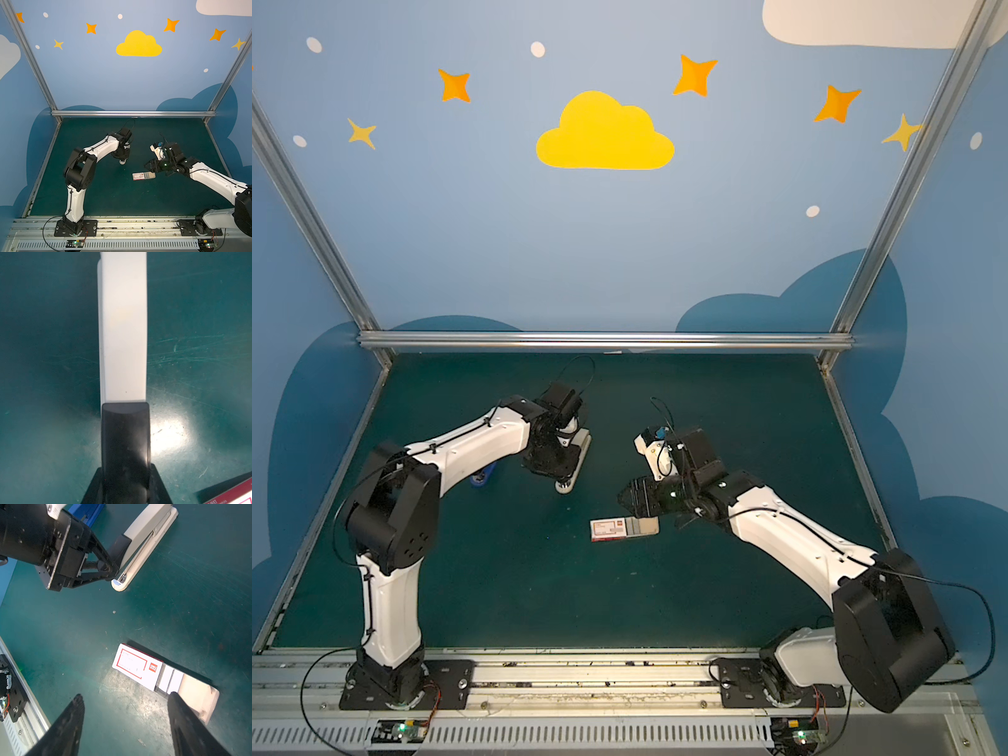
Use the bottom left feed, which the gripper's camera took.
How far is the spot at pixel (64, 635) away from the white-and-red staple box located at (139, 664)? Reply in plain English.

The white-and-red staple box located at (139, 664) lies at a distance from the spot at pixel (64, 635) of about 19.8 cm.

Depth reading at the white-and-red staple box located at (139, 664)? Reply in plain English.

The distance between the camera and the white-and-red staple box located at (139, 664) comes out to 20.9 cm.

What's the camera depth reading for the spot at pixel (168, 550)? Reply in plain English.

In this image, the depth of the spot at pixel (168, 550) is roughly 21.8 cm.

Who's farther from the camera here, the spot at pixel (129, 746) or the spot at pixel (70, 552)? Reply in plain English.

Comparing the spot at pixel (129, 746) with the spot at pixel (70, 552), the object at greater depth is the spot at pixel (129, 746).

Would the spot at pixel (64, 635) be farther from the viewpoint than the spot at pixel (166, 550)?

Yes.

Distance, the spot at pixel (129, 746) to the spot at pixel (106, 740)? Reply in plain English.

The distance separating the spot at pixel (129, 746) and the spot at pixel (106, 740) is roughly 4.3 cm.

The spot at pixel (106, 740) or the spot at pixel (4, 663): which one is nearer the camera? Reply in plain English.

The nearer to the camera, of the spot at pixel (106, 740) and the spot at pixel (4, 663), is the spot at pixel (106, 740).

